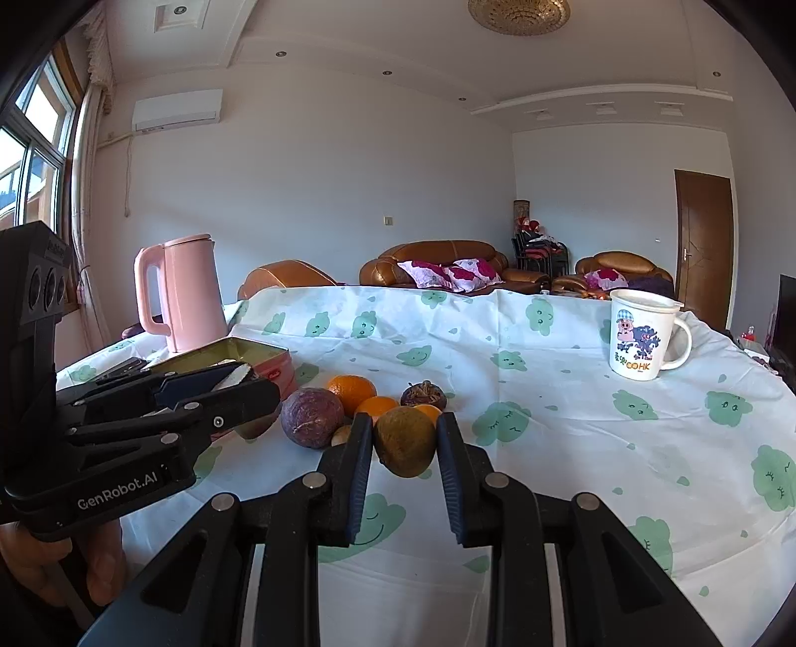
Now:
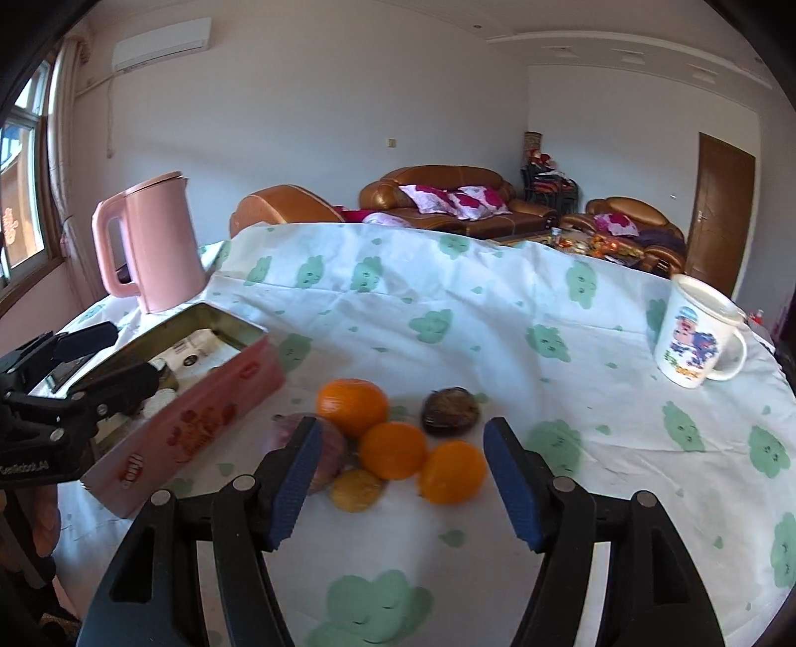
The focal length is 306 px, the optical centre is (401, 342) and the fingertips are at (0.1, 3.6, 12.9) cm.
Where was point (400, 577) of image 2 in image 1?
[381, 498]
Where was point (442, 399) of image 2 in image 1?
[416, 389]
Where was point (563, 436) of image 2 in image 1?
[514, 411]
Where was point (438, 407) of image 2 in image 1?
[413, 393]
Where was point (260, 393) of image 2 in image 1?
[281, 394]
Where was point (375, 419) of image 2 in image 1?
[367, 396]
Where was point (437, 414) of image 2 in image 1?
[412, 397]
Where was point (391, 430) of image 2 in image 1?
[377, 399]
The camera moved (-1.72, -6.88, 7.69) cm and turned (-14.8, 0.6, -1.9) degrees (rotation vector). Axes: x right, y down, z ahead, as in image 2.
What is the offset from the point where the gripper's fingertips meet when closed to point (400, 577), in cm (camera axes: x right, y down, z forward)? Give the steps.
In image 1: (381, 498)
Lens distortion: too large to triangulate
Depth by eye ≈ 12.2 cm
Right of the camera ≈ -0.1 cm
Down from the camera ≈ 11.9 cm
Offset = (right, down, depth) - fingertips = (-0.1, 11.9, 12.2) - (0.1, 3.6, 12.9) = (-0.2, 8.3, -0.7) cm
Between the fingers? no
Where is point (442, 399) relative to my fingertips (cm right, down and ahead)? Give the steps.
In image 1: (416, 389)
Lens distortion: small
With the camera's turn undone = (416, 389) rotated by (14.8, -0.6, 1.9) degrees = (412, 310)
Shift in y = 310 - 399 = -89 px
Pixels from centre = 310 - 342 = -32 px
Depth = (focal length · move down - pixels from centre · move ahead) / shift = (306 · (-6.88) - (-32) · 7.69) / (-89) = (-2105.28 - (-246.08)) / (-89) = -1859.2 / (-89) = 20.9 cm
Right of the camera = (x - centre x) · depth / focal length = (442 - 401) · 20.9 / 306 = 2.8 cm
Down from the camera = (y - centre y) · depth / focal length = (399 - 342) · 20.9 / 306 = 3.9 cm
Offset = (right, down, depth) - fingertips = (2.8, 3.9, 20.9) - (0.1, 3.6, 12.9) = (2.7, 0.3, 8.0) cm
Between the fingers? no
